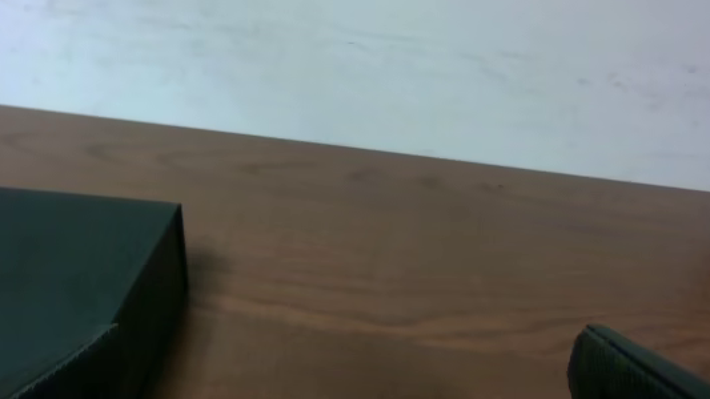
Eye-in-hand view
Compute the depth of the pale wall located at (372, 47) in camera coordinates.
54.8 cm.
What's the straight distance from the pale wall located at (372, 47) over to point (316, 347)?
38.7 cm.
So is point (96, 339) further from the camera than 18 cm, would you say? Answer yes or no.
No.
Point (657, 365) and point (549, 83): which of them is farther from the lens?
Point (549, 83).
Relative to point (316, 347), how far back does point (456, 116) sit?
28.5 cm.
